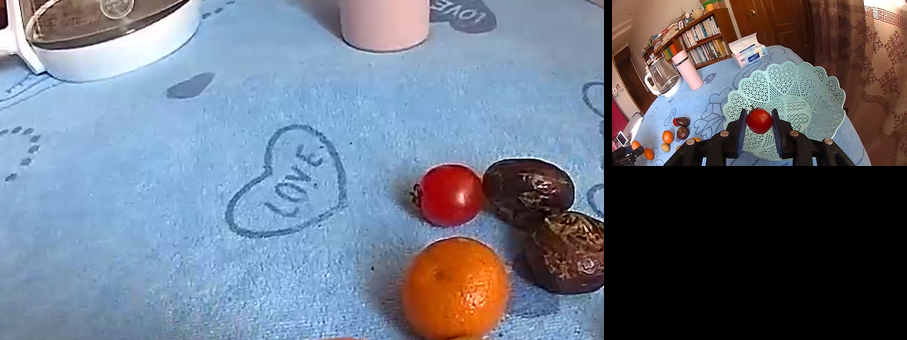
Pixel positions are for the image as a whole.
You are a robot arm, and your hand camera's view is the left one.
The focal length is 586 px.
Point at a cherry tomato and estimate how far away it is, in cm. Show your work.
Location: (451, 193)
Edge pixels: (415, 196), (483, 196)
Apparent span = 483 - 415 = 68 px
True span ≈ 3.1 cm
Depth = focal length · true span / apparent span = 586 · 3.1 / 68 = 26.7 cm
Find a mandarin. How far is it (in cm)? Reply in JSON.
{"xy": [454, 289], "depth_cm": 20.3}
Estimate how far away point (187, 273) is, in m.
0.250
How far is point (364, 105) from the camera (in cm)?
33.7
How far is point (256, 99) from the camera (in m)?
0.346
